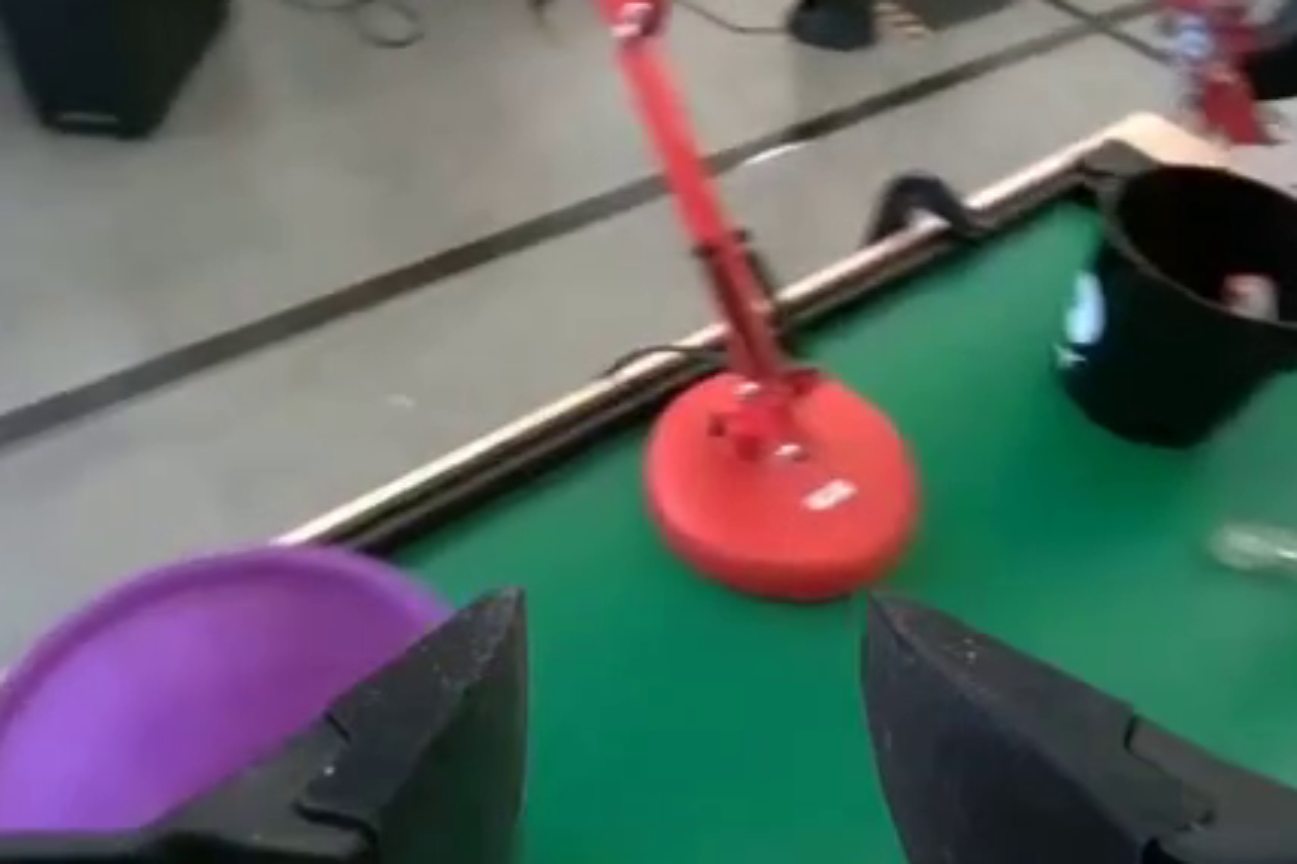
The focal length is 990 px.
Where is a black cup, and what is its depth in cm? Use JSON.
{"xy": [1168, 359], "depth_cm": 54.1}
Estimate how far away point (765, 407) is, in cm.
48.5
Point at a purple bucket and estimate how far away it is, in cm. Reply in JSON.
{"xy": [165, 689], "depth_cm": 35.5}
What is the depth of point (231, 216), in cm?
201.7
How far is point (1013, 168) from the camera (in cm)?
228.2
